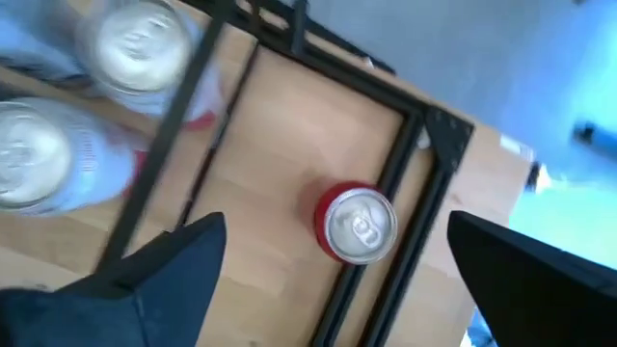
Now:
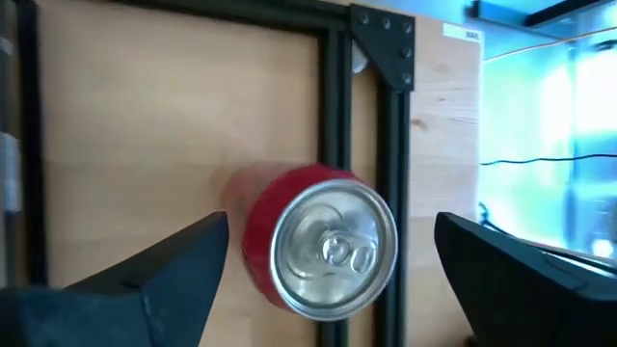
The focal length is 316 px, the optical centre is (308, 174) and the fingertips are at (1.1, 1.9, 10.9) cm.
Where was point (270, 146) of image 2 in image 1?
[347, 171]
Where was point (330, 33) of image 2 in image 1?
[410, 116]
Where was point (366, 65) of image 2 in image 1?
[429, 145]
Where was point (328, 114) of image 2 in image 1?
[390, 166]
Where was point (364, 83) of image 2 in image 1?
[424, 158]
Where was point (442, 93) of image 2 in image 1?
[482, 185]
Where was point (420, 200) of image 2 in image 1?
[435, 255]
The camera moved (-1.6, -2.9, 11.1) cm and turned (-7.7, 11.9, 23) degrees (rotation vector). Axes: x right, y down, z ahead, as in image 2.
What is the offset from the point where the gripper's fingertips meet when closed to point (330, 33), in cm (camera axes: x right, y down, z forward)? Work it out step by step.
Same point in image 1: (410, 116)
Lens distortion: small, but there's too little parallax to triangulate reliably
Depth by eye ≈ 23.5 cm
Right of the camera = (x - centre x) · depth / focal length = (330 - 308) · 23.5 / 316 = 1.6 cm
Down from the camera = (y - centre y) · depth / focal length = (33 - 174) · 23.5 / 316 = -10.5 cm
From the fingertips = (right, down, depth) - fingertips = (1.6, -10.5, 23.5) - (1.1, 1.9, 10.9) = (0.5, -12.4, 12.6) cm
Between the fingers? no
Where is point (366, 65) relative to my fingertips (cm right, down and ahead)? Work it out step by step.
Same point in image 1: (429, 145)
Lens distortion: small
Without the rotation = (429, 145) rotated by (7.7, -11.9, -23) degrees = (334, 73)
Shift in x = 334 - 366 = -32 px
Pixels from centre = 334 - 308 = 26 px
Depth = (focal length · move right - pixels from centre · move ahead) / shift = (316 · (-1.6) - 26 · 11.1) / (-32) = (-505.6 - 288.6) / (-32) = -794.2 / (-32) = 24.8 cm
Right of the camera ≈ 4.6 cm
Down from the camera ≈ -8.7 cm
From the fingertips = (right, down, depth) - fingertips = (4.6, -8.7, 24.8) - (1.1, 1.9, 10.9) = (3.5, -10.6, 13.9) cm
Between the fingers? no
